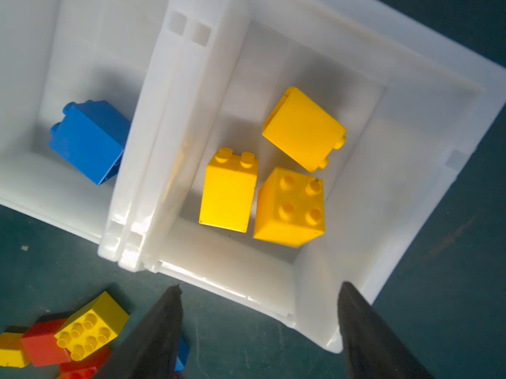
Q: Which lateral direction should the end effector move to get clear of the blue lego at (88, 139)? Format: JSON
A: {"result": "right"}
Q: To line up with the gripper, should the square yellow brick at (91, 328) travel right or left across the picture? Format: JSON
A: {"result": "right"}
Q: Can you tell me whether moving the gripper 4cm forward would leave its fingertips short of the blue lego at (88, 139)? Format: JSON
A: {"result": true}
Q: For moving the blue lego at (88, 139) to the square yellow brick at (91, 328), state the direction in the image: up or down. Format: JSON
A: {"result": "down"}
